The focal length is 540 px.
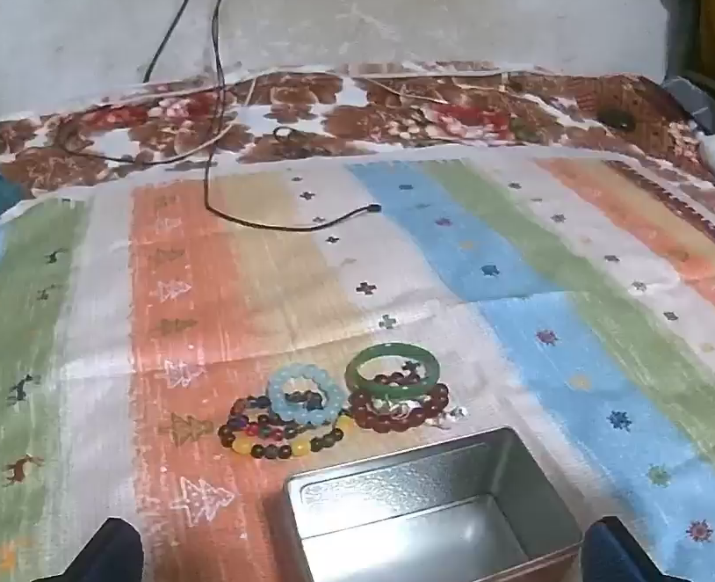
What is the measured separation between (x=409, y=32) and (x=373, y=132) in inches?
13.38

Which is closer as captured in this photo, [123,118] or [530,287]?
[530,287]

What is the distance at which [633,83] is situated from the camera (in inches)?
45.81

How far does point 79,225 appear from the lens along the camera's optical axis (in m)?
0.640

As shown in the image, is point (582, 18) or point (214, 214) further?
point (582, 18)

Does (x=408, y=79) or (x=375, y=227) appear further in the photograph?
(x=408, y=79)

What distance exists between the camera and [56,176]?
787 millimetres

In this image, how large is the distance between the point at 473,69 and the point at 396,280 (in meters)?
0.821

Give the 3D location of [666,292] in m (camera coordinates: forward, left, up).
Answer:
(0.583, -0.375, 0.010)

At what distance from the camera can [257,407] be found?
1.320 feet

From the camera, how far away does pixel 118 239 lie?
1.990ft

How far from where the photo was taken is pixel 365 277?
0.557 meters

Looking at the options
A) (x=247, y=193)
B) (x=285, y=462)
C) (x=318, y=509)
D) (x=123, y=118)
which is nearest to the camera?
(x=318, y=509)

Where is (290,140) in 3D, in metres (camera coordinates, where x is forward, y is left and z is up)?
(0.897, 0.113, 0.260)

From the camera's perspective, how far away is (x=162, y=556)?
0.280 meters

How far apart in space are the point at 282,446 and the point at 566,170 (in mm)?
749

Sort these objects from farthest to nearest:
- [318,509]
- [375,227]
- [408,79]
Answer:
[408,79] > [375,227] > [318,509]

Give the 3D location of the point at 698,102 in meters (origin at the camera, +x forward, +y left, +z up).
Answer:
(1.155, -0.879, 0.531)

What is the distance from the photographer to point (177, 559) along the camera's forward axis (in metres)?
0.280

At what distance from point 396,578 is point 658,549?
0.183 metres

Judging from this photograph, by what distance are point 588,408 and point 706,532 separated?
14.6 cm

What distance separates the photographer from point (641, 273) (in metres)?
0.616

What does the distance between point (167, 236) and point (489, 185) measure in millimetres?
472
